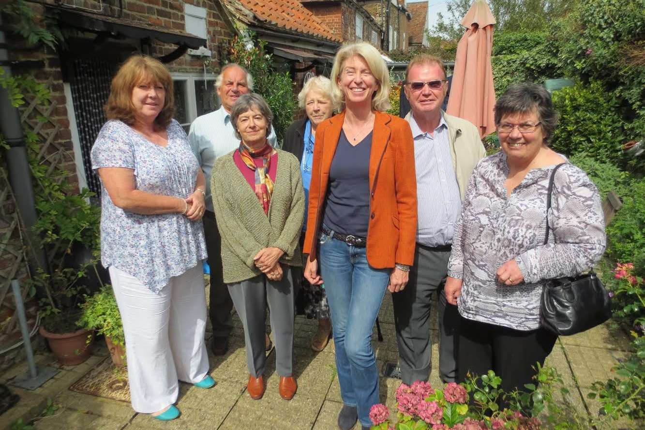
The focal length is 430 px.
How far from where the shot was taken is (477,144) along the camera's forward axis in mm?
2479

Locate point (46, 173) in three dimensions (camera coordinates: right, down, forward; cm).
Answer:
(-211, -31, 324)

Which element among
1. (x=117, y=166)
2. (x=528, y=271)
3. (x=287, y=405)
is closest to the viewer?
(x=528, y=271)

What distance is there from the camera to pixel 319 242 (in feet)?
8.00

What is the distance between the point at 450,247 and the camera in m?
2.50

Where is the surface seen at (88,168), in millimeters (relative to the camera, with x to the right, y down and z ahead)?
(-2061, -410, 3750)

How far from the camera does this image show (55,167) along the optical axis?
3.33 meters

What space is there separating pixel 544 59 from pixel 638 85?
183 inches

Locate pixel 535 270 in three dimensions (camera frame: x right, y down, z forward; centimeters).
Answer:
(90, 23, 179)

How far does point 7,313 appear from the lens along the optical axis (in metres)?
3.09

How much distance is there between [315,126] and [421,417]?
2.23m

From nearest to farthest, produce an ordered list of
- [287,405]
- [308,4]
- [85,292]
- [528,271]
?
[528,271] → [287,405] → [85,292] → [308,4]

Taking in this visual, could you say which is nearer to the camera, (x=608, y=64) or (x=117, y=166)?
(x=117, y=166)

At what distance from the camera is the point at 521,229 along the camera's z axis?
6.03ft

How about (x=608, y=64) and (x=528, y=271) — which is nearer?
(x=528, y=271)

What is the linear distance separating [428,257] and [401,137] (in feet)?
2.47

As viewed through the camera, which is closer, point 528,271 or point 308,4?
point 528,271

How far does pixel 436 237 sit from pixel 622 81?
252 inches

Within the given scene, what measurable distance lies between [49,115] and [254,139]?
184 cm

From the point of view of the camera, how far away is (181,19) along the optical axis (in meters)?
4.84

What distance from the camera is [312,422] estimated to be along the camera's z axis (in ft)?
8.59

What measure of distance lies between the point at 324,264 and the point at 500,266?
0.93 metres

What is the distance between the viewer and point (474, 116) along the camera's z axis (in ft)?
12.9
